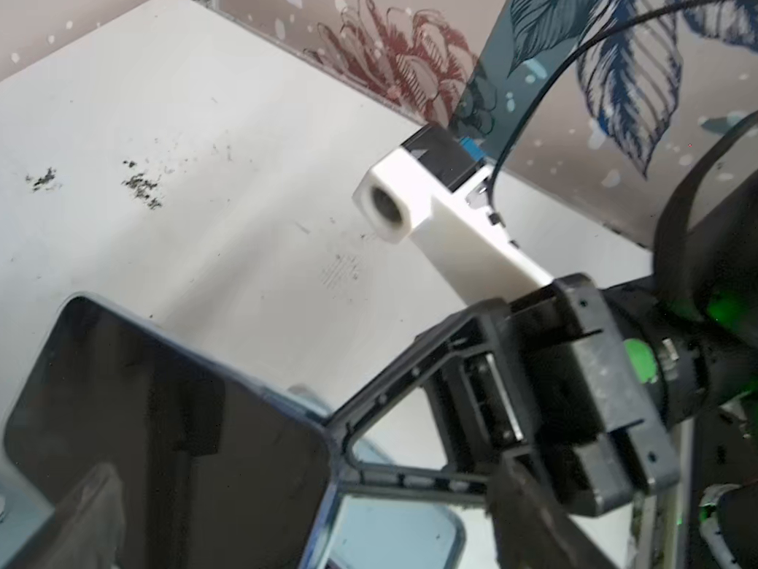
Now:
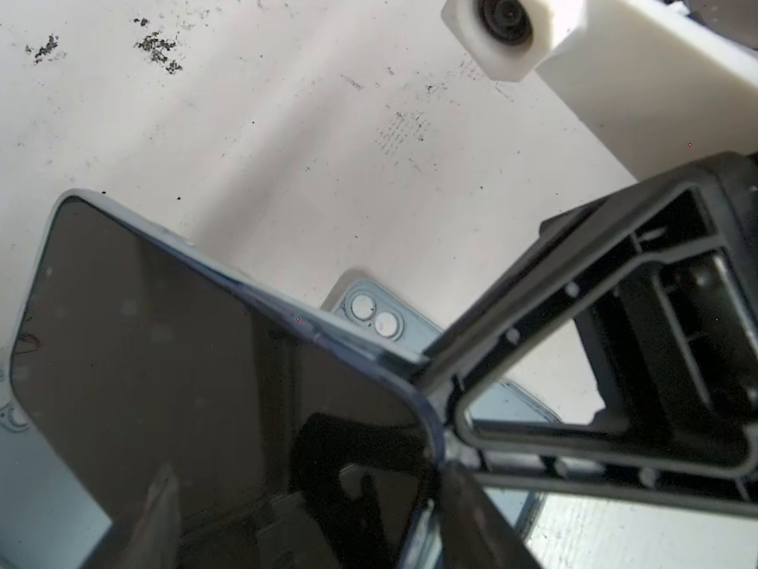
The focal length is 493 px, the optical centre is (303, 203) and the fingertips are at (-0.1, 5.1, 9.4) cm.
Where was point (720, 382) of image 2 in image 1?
[493, 429]
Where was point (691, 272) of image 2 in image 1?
[477, 364]
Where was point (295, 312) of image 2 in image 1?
[253, 382]
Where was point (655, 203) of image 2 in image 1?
[459, 323]
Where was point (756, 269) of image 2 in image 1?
[508, 362]
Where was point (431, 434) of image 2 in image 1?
[332, 454]
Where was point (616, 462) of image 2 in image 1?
[438, 477]
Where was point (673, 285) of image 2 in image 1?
[470, 372]
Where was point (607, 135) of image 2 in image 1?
[451, 281]
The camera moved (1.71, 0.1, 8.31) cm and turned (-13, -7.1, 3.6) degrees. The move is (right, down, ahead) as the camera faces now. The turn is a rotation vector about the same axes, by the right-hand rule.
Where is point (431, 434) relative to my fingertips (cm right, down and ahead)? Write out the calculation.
In image 1: (332, 454)
Lens distortion: small, but non-square pixels can throw off triangulation
Estimated depth ≈ 10.0 cm
Right of the camera ≈ 2.6 cm
Down from the camera ≈ 4.4 cm
Offset = (right, down, depth) − fingertips = (2.6, 4.4, 10.0) − (-0.1, 5.1, 9.4) = (2.7, -0.7, 0.6) cm
Between the fingers? maybe
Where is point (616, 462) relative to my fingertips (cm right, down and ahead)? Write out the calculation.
In image 1: (438, 477)
Lens distortion: small, but non-square pixels can throw off triangulation
Estimated depth ≈ 9.8 cm
Right of the camera ≈ 6.2 cm
Down from the camera ≈ 4.8 cm
Offset = (right, down, depth) − fingertips = (6.2, 4.8, 9.8) − (-0.1, 5.1, 9.4) = (6.3, -0.3, 0.4) cm
Between the fingers? no
